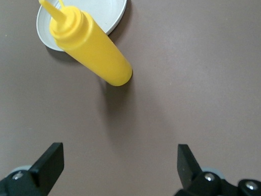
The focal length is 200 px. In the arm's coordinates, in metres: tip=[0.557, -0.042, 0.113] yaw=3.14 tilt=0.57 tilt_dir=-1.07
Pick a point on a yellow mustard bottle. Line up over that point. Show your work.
Yellow mustard bottle: pixel (91, 46)
Spot straight below the gripper: (152, 150)
Error right in the image ~ -0.034 m
Error up in the image ~ 0.103 m
Image right, in the arm's axes = (cos(yaw), sin(yaw)) = (cos(3.14), sin(3.14)) = (-1.000, 0.002)
Image up, in the arm's axes = (-sin(yaw), cos(yaw)) = (-0.002, -1.000)
Move = error right * image right + error up * image up = -0.034 * (-1.000, 0.002) + 0.103 * (-0.002, -1.000) = (0.034, -0.103) m
New position = tip + move = (0.557, -0.042) + (0.034, -0.103) = (0.591, -0.145) m
Distance to move = sqrt(0.034**2 + (-0.103)**2) = 0.108 m
Lined up already (within 0.02 m)? 0.108 >= 0.02, so no
